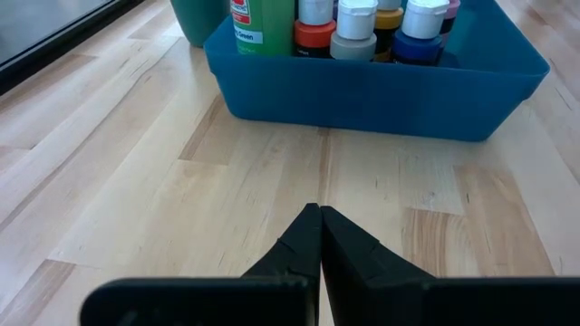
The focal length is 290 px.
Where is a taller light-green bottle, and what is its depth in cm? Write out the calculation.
Location: (263, 16)
Endpoints: (235, 28), (293, 28)
Apparent size = 293 - 235 = 58 px
Physical size ~ 4.5 cm
Distance = focal length * physical size / apparent size = 290 * 4.5 / 58 = 22.5 cm
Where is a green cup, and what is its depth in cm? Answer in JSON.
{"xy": [200, 14], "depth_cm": 35.0}
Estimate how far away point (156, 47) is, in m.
0.381
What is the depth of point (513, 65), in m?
0.237
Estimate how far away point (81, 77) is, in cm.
33.4
